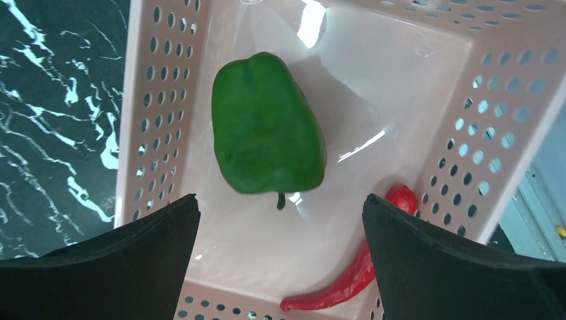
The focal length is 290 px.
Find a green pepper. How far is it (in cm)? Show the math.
Pixel: (269, 147)
Edge pixels: (227, 64), (292, 192)
Size in pixels = sqrt((292 - 227)**2 + (192 - 64)**2) = 144 px
Real size ~ 8.8 cm
Depth = focal length * real size / size in pixels = 290 * 8.8 / 144 = 17.7 cm
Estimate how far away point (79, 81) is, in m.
0.23
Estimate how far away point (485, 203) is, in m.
0.17
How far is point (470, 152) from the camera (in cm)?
18.8
